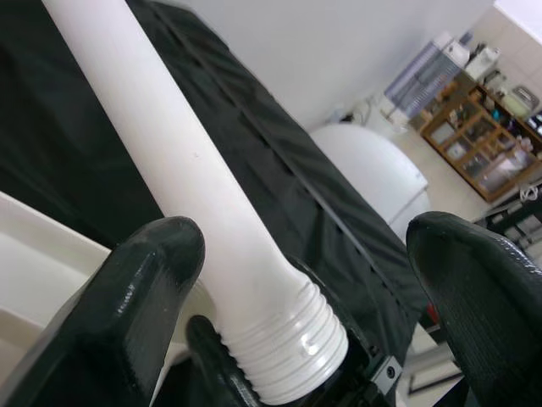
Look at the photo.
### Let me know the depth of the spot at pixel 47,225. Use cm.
21.0 centimeters

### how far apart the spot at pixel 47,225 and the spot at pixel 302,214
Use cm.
31.7 centimeters

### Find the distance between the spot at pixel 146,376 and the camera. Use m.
0.067 meters

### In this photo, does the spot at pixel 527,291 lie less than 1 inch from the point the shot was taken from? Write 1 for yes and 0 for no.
0

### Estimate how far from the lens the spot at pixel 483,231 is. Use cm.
7.8 centimeters

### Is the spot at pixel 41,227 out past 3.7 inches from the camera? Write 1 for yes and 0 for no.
1

